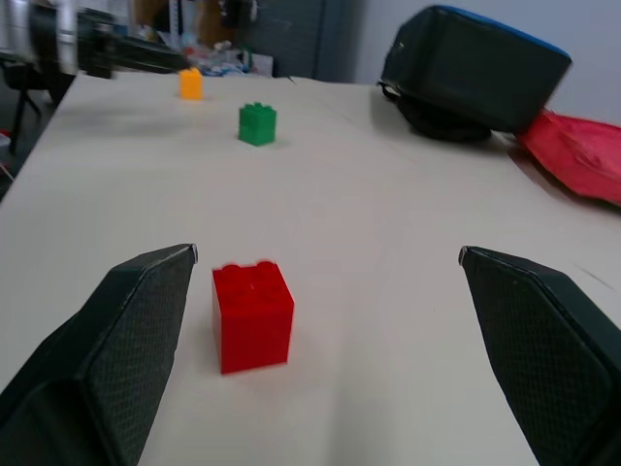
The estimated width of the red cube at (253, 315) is 0.028 m.
